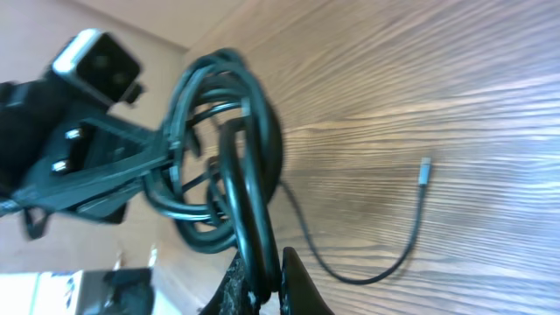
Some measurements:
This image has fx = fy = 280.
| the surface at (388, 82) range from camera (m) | 0.35 |
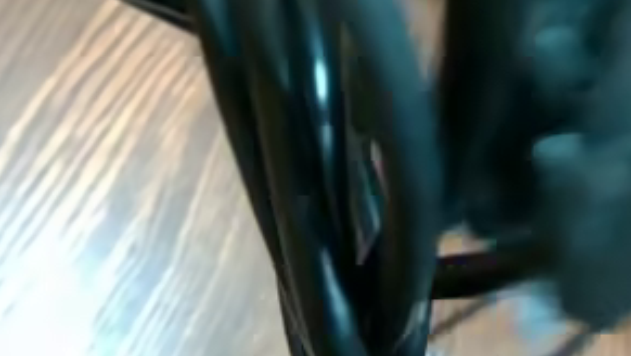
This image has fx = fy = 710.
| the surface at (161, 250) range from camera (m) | 0.34 |
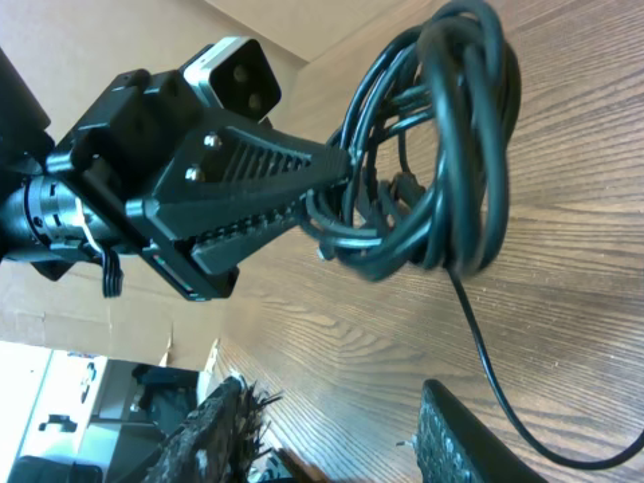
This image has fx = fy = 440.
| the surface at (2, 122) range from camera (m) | 0.20 |
